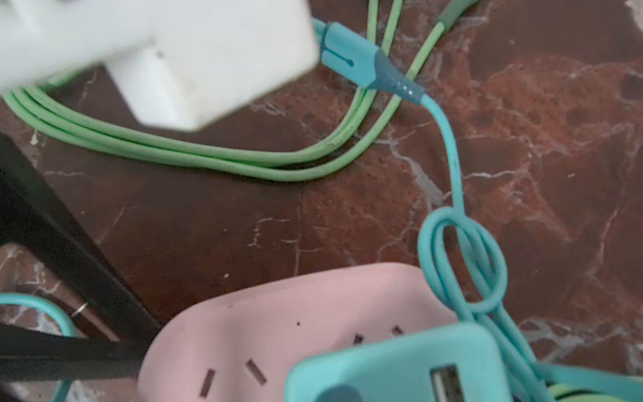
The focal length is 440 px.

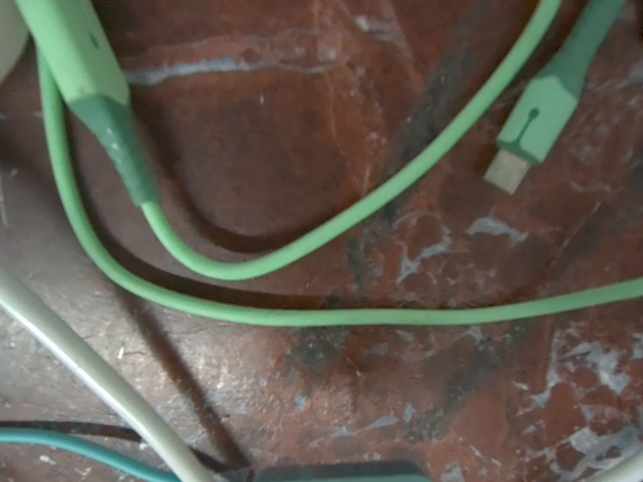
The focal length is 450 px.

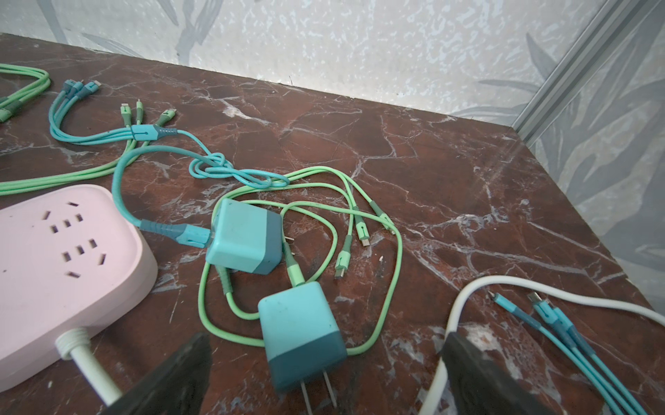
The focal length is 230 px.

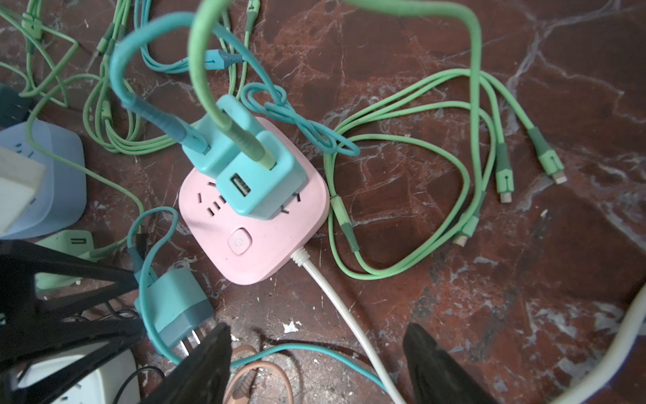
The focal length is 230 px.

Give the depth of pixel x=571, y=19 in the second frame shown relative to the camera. About 97 mm.
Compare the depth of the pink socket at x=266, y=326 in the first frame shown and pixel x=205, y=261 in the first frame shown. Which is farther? Pixel x=205, y=261 in the first frame shown.
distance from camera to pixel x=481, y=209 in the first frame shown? About 157 mm.
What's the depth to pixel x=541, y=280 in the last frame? About 150 mm.
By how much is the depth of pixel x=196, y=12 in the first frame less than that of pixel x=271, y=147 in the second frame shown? 41 mm.
